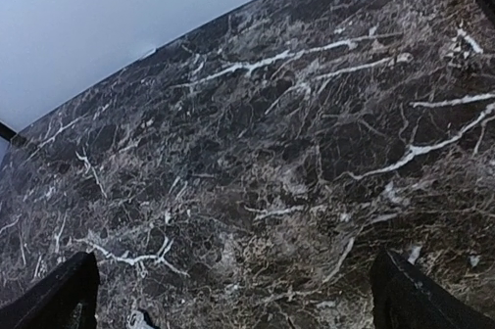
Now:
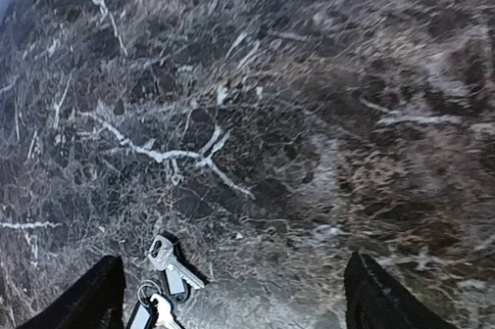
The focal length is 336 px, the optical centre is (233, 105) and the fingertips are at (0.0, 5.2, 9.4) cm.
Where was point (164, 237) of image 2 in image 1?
[138, 311]
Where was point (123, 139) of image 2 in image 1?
[107, 254]
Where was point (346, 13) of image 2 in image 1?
[236, 155]
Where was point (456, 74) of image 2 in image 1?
[299, 180]
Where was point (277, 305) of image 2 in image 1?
out of view
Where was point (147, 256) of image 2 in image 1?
[128, 326]
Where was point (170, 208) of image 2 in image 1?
[140, 292]
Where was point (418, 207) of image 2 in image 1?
[282, 263]
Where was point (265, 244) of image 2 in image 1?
[198, 303]
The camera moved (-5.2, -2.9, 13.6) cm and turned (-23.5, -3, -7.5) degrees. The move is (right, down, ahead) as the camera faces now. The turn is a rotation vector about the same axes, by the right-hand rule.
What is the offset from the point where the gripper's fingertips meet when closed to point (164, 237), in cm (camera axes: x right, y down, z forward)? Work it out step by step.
Same point in image 1: (138, 311)
Lens distortion: too large to triangulate
Estimated depth: about 23.0 cm
Right of the camera: about -5.0 cm
Down from the camera: about 9.7 cm
Offset = (right, down, depth) - fingertips = (-5.0, 9.7, 23.0) - (0.0, 5.2, 9.4) = (-5.0, 4.5, 13.6) cm
Would closing now pinch that exact spot? no
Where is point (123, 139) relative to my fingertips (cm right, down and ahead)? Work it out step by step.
Same point in image 1: (107, 254)
Lens distortion: too large to triangulate
Estimated depth: about 28.6 cm
Right of the camera: about -9.8 cm
Down from the camera: about 3.0 cm
Offset = (right, down, depth) - fingertips = (-9.8, 3.0, 28.6) - (0.0, 5.2, 9.4) = (-9.8, -2.2, 19.2) cm
Would closing now pinch that exact spot? no
